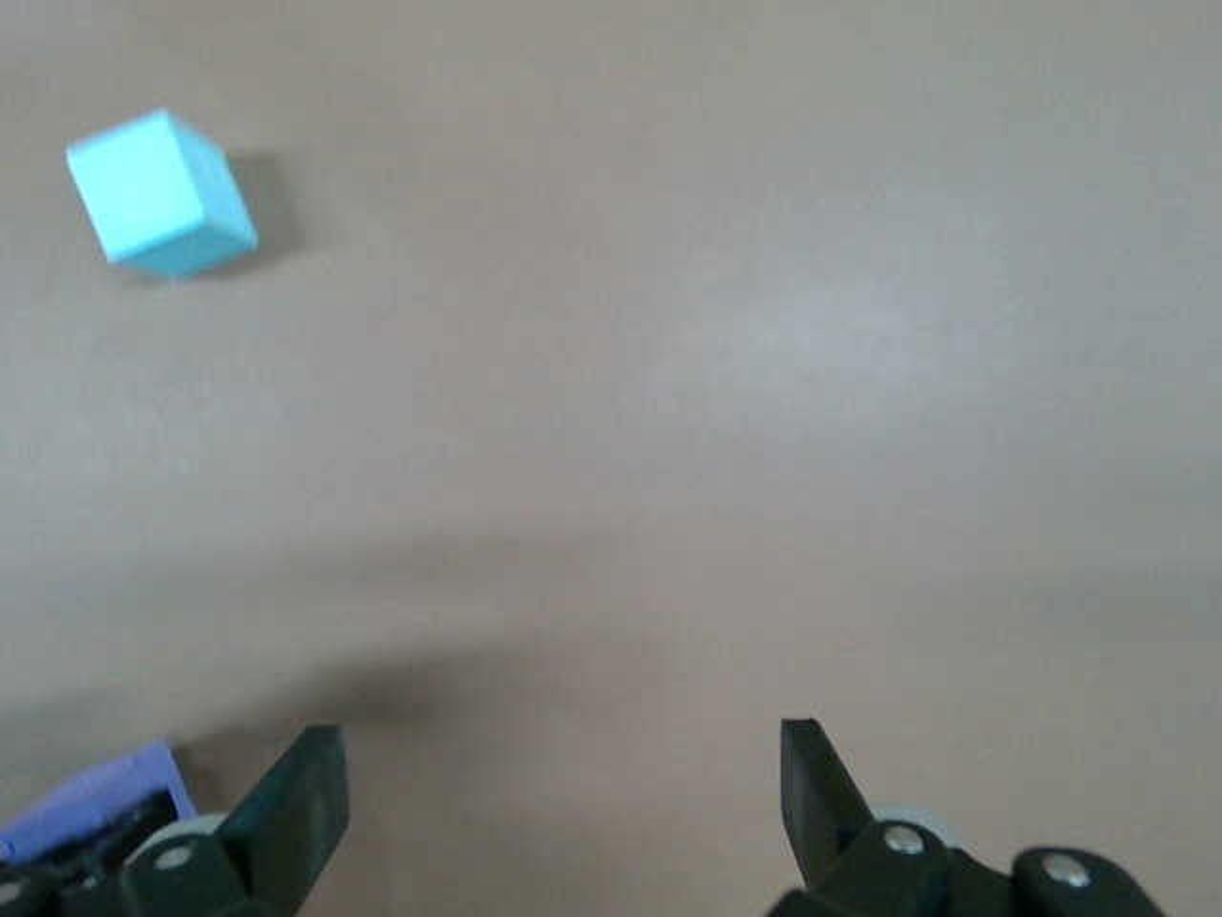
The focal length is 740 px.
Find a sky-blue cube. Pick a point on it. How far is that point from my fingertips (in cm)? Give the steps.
Where the fingertips would meet: at (566, 730), depth ≈ 16.4 cm
Sky-blue cube: at (155, 182), depth ≈ 39.0 cm
Forward = object depth - fingertip depth = 39.0 - 16.4 = 22.6 cm
Right of the fingertips ≈ -23.4 cm
Down from the fingertips ≈ -20.8 cm
Distance = √(forward² + right² + down²) = √(22.6² + (-23.4)² + (-20.8)²) = 38.6 cm
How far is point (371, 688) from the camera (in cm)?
46.2
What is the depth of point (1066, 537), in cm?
45.0
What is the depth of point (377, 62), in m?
0.446
